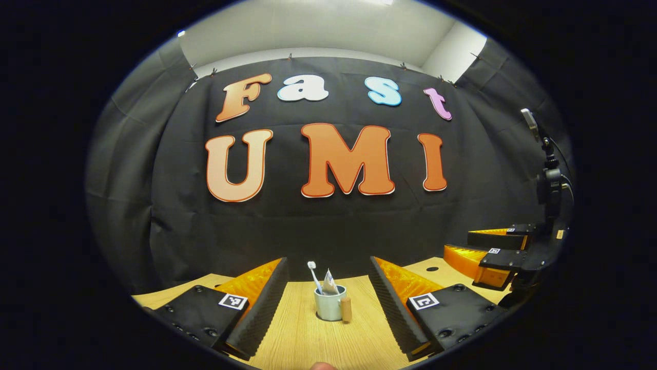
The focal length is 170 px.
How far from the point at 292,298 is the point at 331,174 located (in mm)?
554

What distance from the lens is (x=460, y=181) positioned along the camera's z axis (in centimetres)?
69.9

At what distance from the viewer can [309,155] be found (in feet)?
1.98

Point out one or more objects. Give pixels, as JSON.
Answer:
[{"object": "wooden desktop", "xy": [318, 344]}, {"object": "wooden handle", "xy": [346, 310]}, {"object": "white toothbrush", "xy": [312, 266]}]

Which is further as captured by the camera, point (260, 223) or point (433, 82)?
point (433, 82)

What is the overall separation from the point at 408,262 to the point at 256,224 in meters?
0.72

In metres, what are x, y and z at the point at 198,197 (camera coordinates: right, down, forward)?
(-0.556, 0.040, 0.549)

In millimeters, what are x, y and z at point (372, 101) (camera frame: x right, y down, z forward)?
(216, -478, 664)

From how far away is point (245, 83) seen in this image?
24.93 inches

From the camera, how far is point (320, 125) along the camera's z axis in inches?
24.31

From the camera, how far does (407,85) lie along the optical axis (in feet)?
2.32

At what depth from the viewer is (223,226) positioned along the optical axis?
0.55 metres

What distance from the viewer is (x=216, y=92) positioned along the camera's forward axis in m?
0.62

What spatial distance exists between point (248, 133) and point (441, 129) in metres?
0.98

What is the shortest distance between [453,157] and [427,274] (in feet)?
2.30

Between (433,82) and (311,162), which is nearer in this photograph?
(311,162)

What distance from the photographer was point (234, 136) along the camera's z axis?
0.59m
